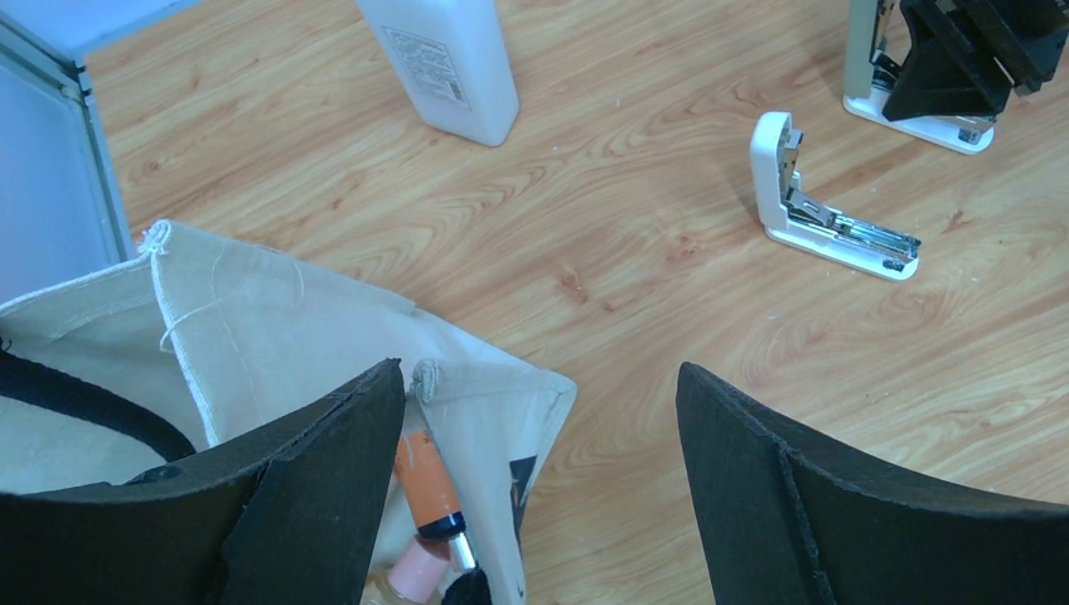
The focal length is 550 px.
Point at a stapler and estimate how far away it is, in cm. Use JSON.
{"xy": [811, 226], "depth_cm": 37.6}
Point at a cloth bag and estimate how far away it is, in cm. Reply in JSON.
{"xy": [217, 328], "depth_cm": 18.5}
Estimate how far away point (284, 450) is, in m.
0.08
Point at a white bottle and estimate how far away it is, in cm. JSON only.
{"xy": [439, 34], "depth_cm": 32.5}
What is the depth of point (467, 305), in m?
0.42
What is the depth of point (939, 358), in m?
0.37
